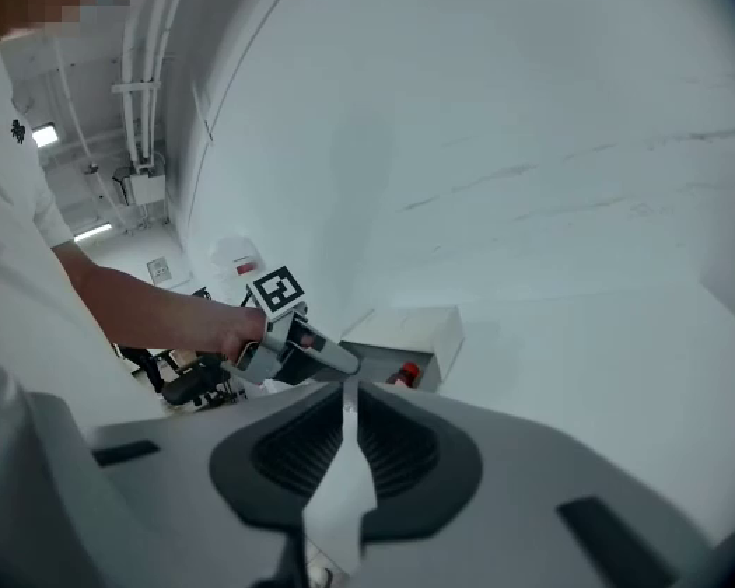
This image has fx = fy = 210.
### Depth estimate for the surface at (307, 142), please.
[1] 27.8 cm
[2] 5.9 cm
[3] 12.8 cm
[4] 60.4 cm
4

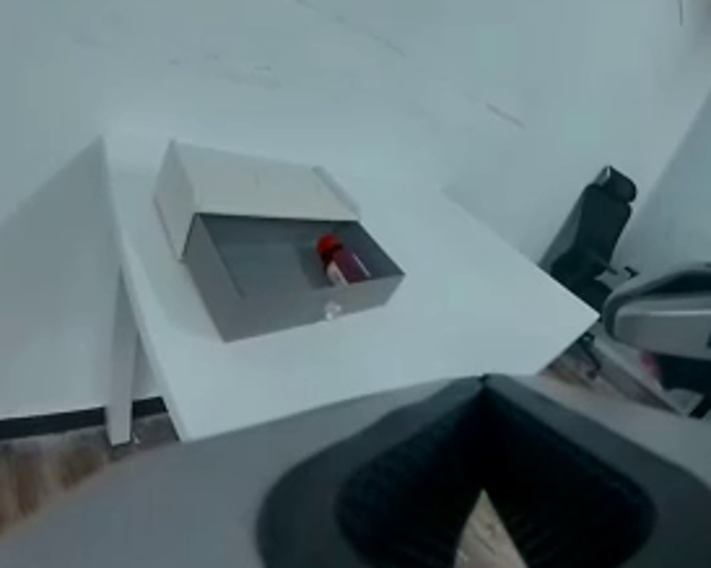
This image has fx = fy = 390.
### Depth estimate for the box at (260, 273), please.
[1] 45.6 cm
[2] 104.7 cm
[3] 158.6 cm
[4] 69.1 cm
1

